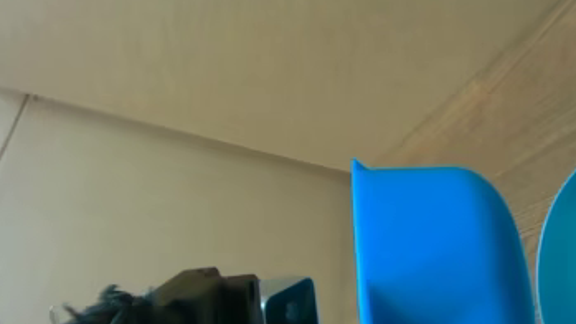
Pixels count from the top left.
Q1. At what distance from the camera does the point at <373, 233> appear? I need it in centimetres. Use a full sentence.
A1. Relative to the camera, the point at <373, 233> sits at a depth of 14.3 centimetres.

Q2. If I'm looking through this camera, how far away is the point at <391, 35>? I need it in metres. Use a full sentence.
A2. Along the camera's viewing axis, the point at <391, 35> is 0.661 metres out.

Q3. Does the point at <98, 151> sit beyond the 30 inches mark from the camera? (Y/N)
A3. Y

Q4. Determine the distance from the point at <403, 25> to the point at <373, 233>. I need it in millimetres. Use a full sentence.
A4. The actual distance between the point at <403, 25> and the point at <373, 233> is close to 546 millimetres.

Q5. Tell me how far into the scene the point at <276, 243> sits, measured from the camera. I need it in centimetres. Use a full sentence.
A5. The point at <276, 243> sits 105.0 centimetres from the camera.

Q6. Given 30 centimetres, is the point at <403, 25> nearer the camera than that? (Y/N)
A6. N

